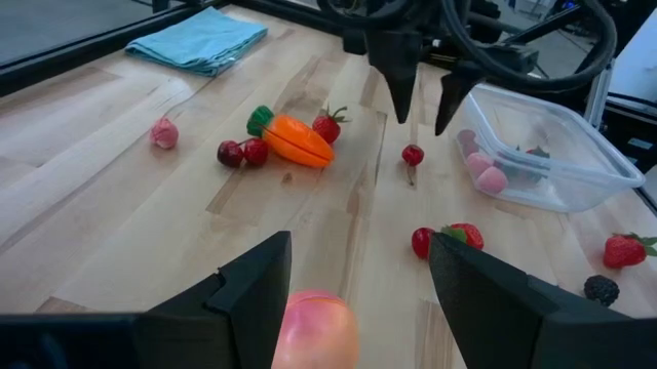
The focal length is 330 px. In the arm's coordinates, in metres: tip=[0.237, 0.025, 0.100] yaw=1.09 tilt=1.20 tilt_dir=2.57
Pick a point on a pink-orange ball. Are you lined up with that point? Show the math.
Pink-orange ball: at (312, 328)
Going straight down, the gripper lands at: (309, 363)
Error right in the picture ≈ 0.000 m
Error up in the picture ≈ 0.017 m
Picture right, in the arm's axes = (cos(yaw), sin(yaw)) = (cos(1.09), sin(1.09)) = (0.462, 0.887)
Picture up, in the arm's axes = (-sin(yaw), cos(yaw)) = (-0.887, 0.462)
Move = error right × picture right + error up × picture up = 0.000 × (0.462, 0.887) + 0.017 × (-0.887, 0.462) = (-0.015, 0.008) m
Target = tip + move = (0.237, 0.025) + (-0.015, 0.008) = (0.222, 0.033) m
Distance to move = √((-0.015)² + 0.008²) = 0.017 m
Lined up (within 0.02 m)? 0.017 < 0.02, so yes
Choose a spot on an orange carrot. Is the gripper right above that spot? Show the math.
Orange carrot: at (293, 138)
Going straight down, the gripper lands at: (309, 363)
Error right in the picture ≈ -0.027 m
Error up in the picture ≈ 0.214 m
Picture right, in the arm's axes = (cos(yaw), sin(yaw)) = (cos(1.09), sin(1.09)) = (0.462, 0.887)
Picture up, in the arm's axes = (-sin(yaw), cos(yaw)) = (-0.887, 0.462)
Move = error right × picture right + error up × picture up = -0.027 × (0.462, 0.887) + 0.214 × (-0.887, 0.462) = (-0.202, 0.075) m
Target = tip + move = (0.237, 0.025) + (-0.202, 0.075) = (0.035, 0.100) m
Distance to move = √((-0.202)² + 0.075²) = 0.215 m
Lined up (within 0.02 m)? 0.215 ≥ 0.02, so no
